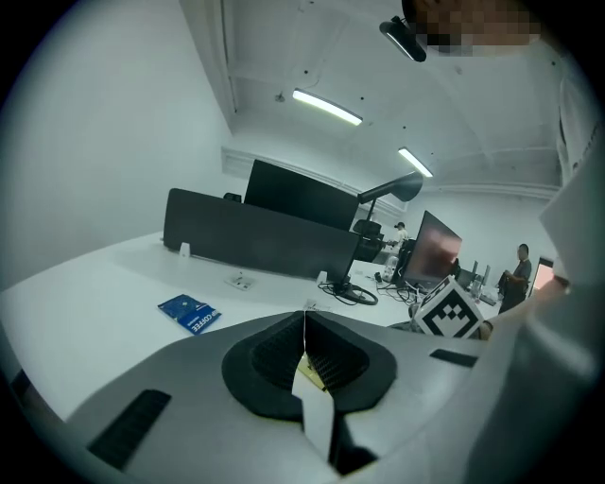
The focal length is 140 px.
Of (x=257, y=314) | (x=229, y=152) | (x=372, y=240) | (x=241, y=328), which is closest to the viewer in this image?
(x=241, y=328)

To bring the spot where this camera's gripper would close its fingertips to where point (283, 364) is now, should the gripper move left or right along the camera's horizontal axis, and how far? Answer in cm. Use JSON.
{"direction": "left", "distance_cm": 2.1}

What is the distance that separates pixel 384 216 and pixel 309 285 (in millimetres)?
4308

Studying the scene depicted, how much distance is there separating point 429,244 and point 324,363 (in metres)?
0.84

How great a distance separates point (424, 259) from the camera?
625 millimetres

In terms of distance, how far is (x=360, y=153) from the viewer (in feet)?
10.80

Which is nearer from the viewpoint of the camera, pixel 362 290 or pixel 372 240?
pixel 362 290

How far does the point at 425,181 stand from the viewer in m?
3.18

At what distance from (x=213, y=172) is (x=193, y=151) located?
92.4 centimetres

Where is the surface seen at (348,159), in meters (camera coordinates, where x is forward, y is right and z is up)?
(3.278, 1.145, 2.111)

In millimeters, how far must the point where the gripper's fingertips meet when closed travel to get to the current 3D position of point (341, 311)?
395

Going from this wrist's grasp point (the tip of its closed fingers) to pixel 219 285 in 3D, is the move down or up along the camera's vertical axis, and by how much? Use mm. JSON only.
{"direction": "down", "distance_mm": 81}

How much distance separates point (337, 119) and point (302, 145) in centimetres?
100.6

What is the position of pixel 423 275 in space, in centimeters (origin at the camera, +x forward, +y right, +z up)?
(65.9, 68.5, -19.6)

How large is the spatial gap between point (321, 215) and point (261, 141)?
10.448 ft

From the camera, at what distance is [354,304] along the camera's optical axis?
0.50 m

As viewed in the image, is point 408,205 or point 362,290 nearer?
point 362,290

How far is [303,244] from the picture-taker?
57.4 centimetres

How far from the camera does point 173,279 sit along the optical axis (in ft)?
1.05

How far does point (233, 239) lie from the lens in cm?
50.4

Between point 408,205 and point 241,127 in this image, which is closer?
point 241,127

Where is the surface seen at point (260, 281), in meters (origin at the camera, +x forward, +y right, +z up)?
(0.495, -0.157, -0.145)

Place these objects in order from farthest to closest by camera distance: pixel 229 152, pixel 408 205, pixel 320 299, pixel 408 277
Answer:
pixel 408 205
pixel 229 152
pixel 408 277
pixel 320 299

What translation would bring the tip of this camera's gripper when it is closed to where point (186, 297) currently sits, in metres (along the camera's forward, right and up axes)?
(0.164, -0.290, -0.082)

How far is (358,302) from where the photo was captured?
0.52 meters

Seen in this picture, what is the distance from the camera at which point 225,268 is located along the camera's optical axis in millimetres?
498

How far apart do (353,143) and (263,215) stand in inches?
150.84
